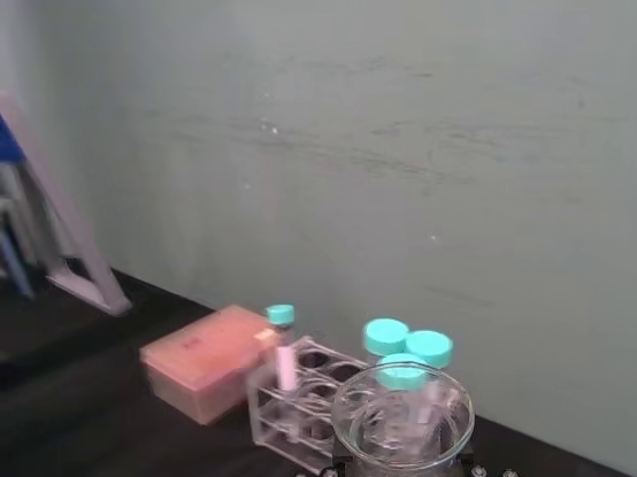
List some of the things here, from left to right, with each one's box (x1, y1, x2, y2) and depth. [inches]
pink plastic box: [141, 306, 275, 424], 16.2 in
clear plastic tube rack: [247, 337, 368, 474], 15.1 in
tube with teal cap: [266, 305, 301, 443], 14.3 in
tube with teal cap: [363, 318, 409, 366], 13.4 in
tube with teal cap: [406, 330, 454, 425], 12.8 in

